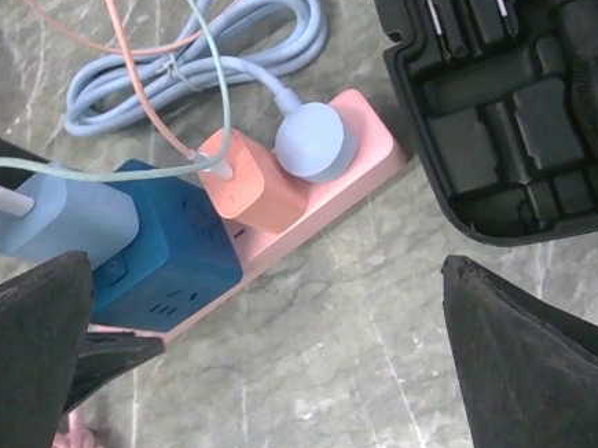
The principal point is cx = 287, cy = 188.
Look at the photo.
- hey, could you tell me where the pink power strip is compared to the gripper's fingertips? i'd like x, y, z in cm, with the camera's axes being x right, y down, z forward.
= (-0.7, 1.1, 15.5)
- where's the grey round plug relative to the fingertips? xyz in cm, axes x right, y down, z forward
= (1.8, -4.3, 13.0)
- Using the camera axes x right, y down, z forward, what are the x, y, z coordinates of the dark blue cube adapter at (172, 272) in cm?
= (-5.1, 3.7, 26.5)
